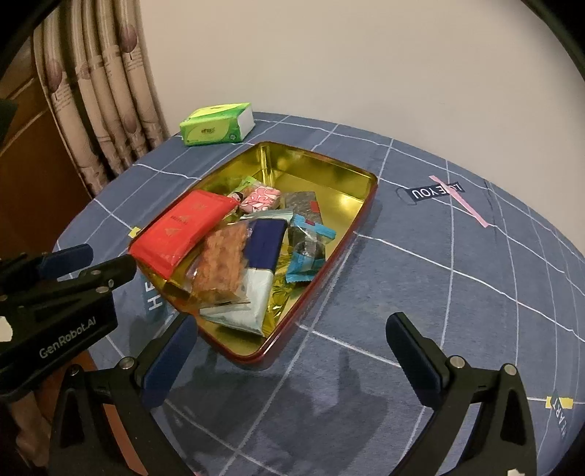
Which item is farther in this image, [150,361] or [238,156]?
[238,156]

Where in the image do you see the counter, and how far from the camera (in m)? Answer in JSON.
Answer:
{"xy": [457, 293], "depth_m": 0.196}

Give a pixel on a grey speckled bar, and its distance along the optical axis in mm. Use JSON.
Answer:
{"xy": [304, 205], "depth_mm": 241}

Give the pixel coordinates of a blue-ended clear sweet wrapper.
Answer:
(309, 249)

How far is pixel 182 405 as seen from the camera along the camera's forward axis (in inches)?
5.48

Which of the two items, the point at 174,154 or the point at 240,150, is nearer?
the point at 240,150

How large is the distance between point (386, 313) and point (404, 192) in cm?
19.5

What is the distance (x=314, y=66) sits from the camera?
1.209 ft

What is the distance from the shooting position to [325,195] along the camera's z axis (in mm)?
289

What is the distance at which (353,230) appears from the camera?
7.61 inches

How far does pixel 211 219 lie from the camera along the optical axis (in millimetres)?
199

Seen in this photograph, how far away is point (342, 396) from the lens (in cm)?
14.8

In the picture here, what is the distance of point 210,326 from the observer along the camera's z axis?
0.613 feet

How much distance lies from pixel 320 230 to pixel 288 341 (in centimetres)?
10.0

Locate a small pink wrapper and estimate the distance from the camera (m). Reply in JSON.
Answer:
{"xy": [261, 197], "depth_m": 0.252}

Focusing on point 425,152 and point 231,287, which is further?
point 425,152

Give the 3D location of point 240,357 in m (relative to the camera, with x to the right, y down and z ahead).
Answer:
(-0.033, 0.069, 0.129)

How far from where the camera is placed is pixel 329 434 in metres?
0.128

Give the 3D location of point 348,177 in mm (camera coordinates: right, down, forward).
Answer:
(70, -89, 266)

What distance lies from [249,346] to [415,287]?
0.172m

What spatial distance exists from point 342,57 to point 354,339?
492 millimetres
